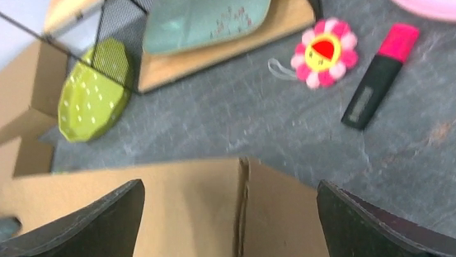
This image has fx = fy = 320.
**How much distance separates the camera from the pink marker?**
293 mm.

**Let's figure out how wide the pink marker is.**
25 mm.

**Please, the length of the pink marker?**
106 mm.

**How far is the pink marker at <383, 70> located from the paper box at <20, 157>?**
589 mm.

